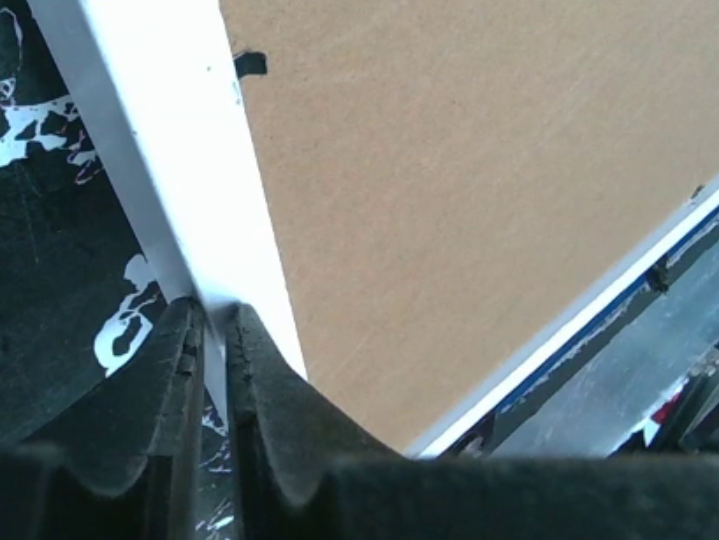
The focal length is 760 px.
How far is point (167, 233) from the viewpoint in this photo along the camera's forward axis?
0.417 ft

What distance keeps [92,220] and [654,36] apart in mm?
158

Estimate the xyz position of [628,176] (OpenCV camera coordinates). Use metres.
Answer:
(0.088, -0.031, 0.269)

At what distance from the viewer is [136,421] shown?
3.26 inches

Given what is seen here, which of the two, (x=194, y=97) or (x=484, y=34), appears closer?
(x=194, y=97)

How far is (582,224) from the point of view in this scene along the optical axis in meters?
0.27

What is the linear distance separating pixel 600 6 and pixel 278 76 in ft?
0.31

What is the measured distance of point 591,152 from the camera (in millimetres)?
232

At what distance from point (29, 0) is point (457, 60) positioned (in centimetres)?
8.5

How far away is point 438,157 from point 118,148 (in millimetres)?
79

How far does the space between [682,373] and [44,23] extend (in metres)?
0.93

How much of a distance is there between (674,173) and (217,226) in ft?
0.74

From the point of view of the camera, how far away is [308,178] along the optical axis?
0.14 metres

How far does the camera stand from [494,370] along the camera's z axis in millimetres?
302

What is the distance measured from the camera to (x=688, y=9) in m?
0.22

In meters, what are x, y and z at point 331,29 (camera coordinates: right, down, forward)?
(-0.005, -0.039, 0.124)

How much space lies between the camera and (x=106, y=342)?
16.5 cm

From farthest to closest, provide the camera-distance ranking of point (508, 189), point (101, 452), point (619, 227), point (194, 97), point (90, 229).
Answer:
point (619, 227)
point (508, 189)
point (90, 229)
point (194, 97)
point (101, 452)

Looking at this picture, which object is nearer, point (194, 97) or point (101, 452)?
point (101, 452)

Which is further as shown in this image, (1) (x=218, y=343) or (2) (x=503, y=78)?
(2) (x=503, y=78)

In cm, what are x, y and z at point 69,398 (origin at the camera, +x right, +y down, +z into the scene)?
(-6.6, 3.0, 16.7)

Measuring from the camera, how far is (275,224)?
0.479 feet

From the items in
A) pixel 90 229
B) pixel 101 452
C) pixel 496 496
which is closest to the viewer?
pixel 496 496
